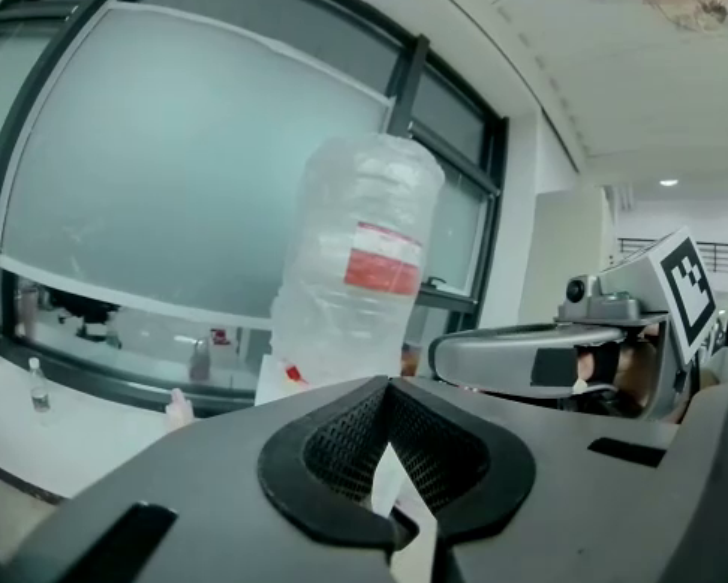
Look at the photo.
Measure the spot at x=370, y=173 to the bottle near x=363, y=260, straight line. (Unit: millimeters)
137 mm
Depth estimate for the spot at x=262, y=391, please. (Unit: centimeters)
39.2 cm
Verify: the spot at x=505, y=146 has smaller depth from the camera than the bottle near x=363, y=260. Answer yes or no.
No
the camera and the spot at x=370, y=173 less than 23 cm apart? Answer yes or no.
No
